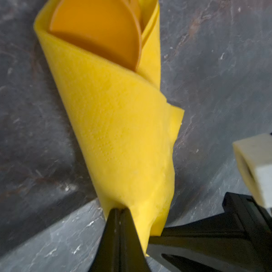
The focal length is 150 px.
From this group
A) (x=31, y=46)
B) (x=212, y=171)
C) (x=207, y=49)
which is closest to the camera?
(x=31, y=46)

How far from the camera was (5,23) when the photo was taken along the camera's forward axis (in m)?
0.056

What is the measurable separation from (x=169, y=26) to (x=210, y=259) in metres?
0.162

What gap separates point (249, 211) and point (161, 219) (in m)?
0.079

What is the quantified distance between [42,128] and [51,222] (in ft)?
0.181

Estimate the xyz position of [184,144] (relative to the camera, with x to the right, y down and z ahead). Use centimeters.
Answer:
(4.8, 0.8, 16.0)

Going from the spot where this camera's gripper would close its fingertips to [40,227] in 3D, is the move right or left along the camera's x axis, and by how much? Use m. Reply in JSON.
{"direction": "left", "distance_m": 0.046}

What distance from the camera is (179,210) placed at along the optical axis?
0.184 m

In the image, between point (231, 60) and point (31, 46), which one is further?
point (231, 60)

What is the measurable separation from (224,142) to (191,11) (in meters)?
0.155

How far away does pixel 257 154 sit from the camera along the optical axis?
95 mm

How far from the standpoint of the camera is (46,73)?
7.0 cm

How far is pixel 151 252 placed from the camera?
0.143m

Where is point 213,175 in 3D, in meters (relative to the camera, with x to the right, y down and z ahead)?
(0.103, 0.050, 0.220)

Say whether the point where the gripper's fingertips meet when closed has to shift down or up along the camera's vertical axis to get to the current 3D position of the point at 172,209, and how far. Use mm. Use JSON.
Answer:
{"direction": "down", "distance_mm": 27}

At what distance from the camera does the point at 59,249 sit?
0.318 feet

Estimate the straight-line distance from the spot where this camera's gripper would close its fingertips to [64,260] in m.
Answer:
0.050

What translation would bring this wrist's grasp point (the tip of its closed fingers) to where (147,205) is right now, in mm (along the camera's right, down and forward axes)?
(19, -5, 10)

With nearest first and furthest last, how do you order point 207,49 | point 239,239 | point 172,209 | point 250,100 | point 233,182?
point 239,239
point 207,49
point 172,209
point 250,100
point 233,182

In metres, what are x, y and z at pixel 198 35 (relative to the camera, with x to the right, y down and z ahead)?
(0.053, -0.080, 0.134)

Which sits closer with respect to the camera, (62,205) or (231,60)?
(62,205)

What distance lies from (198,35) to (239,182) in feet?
0.839

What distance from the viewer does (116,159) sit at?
8.2cm

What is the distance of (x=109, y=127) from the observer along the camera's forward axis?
7.4 centimetres

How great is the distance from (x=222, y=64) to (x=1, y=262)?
231 millimetres

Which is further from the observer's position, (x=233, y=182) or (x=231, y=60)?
(x=233, y=182)

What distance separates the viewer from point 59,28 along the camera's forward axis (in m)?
0.060
